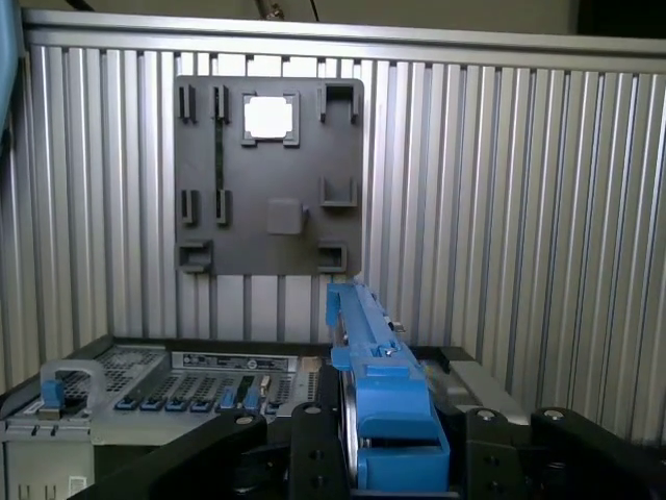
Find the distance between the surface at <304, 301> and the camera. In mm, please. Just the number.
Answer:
473
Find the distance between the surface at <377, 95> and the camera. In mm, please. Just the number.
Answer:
469
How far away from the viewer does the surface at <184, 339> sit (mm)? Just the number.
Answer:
461
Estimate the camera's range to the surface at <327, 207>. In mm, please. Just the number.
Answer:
459
